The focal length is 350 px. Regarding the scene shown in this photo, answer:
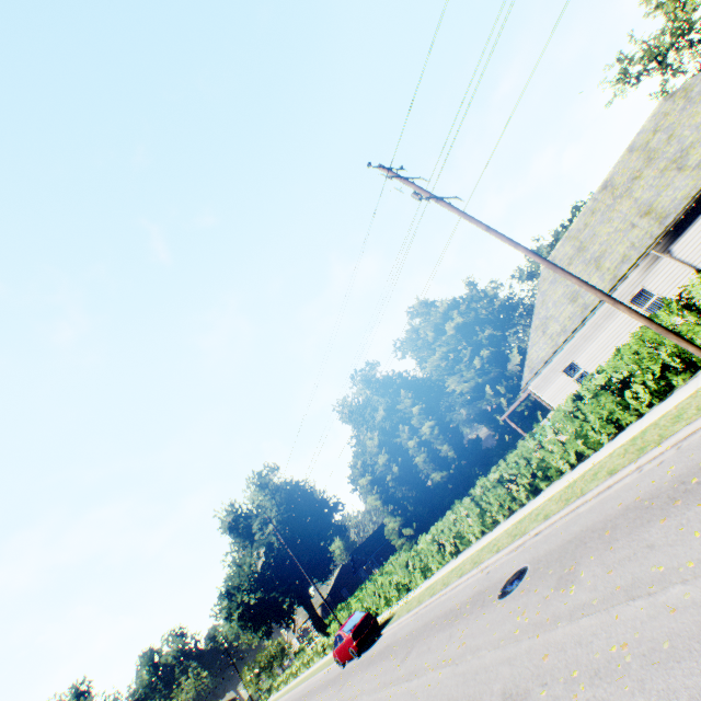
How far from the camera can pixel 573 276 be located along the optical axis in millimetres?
10016

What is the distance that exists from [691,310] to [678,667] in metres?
8.94

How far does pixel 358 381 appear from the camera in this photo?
60.6 metres

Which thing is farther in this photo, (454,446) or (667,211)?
(454,446)

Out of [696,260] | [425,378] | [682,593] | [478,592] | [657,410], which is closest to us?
[682,593]

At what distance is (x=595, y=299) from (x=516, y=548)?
13756mm

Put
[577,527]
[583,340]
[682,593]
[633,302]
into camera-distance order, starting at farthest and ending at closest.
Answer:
1. [583,340]
2. [633,302]
3. [577,527]
4. [682,593]

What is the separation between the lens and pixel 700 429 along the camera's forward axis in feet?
23.3

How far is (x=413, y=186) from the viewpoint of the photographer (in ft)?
41.5

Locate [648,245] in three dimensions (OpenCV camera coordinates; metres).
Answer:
(13.72, -4.81, 16.11)

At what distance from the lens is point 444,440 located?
162ft

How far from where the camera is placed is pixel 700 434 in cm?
696

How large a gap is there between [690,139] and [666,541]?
19267mm

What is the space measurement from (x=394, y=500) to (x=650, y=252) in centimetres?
3291

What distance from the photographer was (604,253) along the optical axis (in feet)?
61.6

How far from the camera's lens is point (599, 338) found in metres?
18.8

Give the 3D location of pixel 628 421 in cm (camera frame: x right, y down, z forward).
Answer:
(868, 221, 1095)

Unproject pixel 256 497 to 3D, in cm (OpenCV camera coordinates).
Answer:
(-1298, 2042, 4859)

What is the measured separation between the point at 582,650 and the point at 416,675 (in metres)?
6.73

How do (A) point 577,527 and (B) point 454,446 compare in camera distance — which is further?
(B) point 454,446

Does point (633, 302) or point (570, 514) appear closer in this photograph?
point (570, 514)

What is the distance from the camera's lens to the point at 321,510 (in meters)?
57.0

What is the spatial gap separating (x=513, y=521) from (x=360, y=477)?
31292 millimetres
